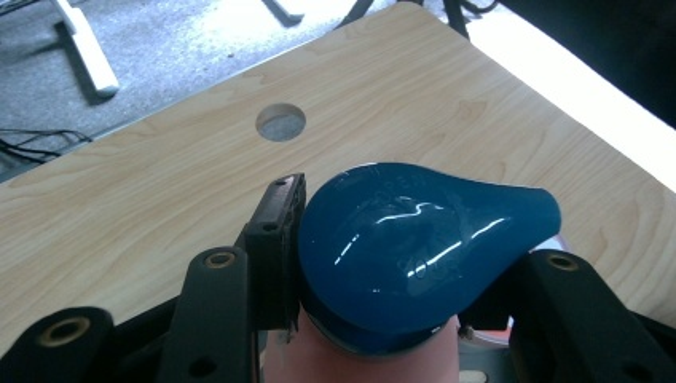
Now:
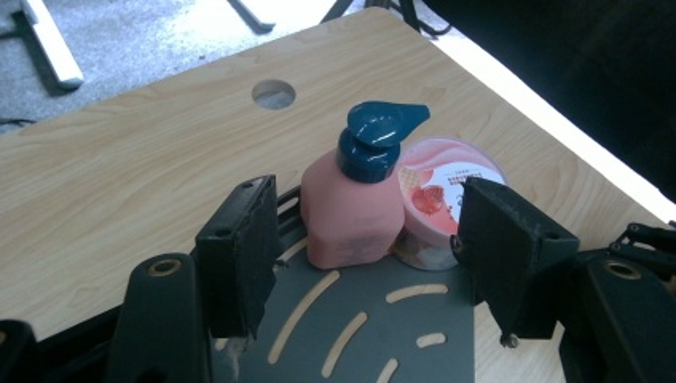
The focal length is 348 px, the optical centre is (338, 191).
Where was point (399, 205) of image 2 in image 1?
hidden
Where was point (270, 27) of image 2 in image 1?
[299, 19]
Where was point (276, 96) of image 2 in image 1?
[286, 121]
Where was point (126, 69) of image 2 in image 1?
[158, 73]
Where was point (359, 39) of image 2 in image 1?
[382, 44]
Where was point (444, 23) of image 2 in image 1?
[488, 0]
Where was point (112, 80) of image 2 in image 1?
[145, 85]
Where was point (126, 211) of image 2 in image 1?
[113, 276]
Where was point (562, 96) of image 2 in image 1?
[632, 77]
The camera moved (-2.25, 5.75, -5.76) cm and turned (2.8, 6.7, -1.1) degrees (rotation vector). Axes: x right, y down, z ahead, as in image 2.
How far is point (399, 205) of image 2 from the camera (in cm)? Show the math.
Same point in image 1: hidden, so can't triangulate
Depth: about 23.7 cm
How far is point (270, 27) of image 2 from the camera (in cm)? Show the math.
Same point in image 1: (299, 19)
Lens distortion: small
With the camera's turn undone = (299, 19) rotated by (-2.8, -6.7, 1.1) degrees = (262, 36)
Disparity in y = 36 - 27 = 9 px, too small to triangulate
Depth: about 145.4 cm
